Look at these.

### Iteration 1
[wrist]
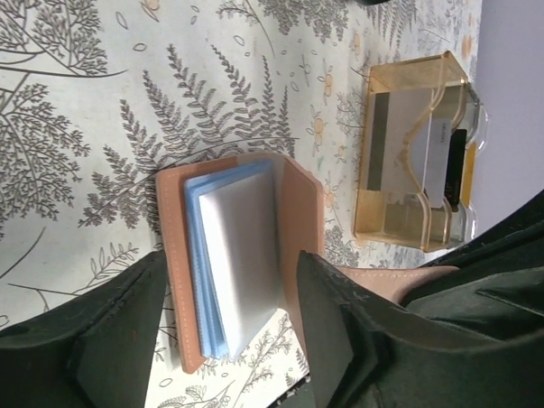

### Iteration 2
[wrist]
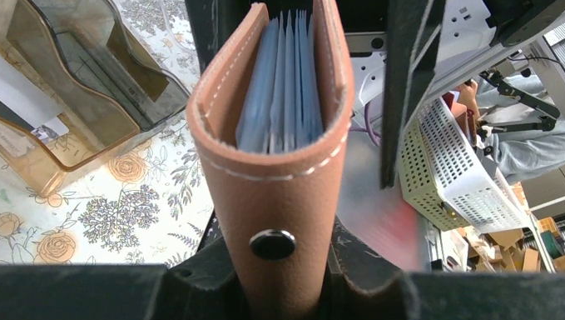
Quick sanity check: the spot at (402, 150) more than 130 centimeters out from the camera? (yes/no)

No.

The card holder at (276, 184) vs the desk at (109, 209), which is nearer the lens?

card holder

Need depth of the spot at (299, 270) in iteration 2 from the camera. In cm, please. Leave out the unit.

6.3

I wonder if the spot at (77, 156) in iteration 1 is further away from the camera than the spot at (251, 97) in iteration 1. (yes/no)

No.

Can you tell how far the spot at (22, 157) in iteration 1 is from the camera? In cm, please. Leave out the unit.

12.7

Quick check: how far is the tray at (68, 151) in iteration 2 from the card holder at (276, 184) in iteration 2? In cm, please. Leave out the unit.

36.0

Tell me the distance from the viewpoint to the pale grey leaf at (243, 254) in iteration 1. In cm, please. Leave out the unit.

20.0

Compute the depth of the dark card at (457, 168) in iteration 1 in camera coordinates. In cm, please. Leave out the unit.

44.9

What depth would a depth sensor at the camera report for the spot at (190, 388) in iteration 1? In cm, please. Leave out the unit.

20.5

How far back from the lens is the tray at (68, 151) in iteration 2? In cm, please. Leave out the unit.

34.5

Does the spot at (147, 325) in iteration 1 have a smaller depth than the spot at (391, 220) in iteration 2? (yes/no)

Yes.

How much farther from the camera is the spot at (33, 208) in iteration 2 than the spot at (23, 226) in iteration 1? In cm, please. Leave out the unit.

17.3

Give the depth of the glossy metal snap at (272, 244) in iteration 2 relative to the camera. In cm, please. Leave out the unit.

5.5

